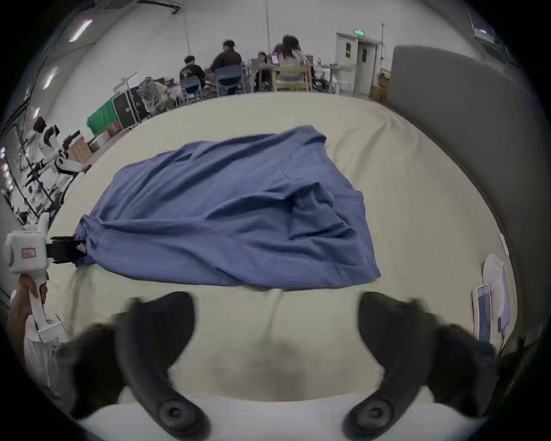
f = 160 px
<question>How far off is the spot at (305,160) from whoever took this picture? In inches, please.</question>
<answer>Approximately 11.6 in.</answer>
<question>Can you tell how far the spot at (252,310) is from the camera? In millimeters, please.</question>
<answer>Somewhere near 149 mm.</answer>
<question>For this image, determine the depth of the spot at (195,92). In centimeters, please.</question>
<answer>About 226.1 cm from the camera.</answer>
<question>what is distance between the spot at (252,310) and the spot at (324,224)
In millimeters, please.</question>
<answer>That's roughly 129 mm.</answer>
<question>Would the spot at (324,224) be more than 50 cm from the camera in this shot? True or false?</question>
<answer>False</answer>
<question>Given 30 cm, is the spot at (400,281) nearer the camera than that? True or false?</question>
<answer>True</answer>
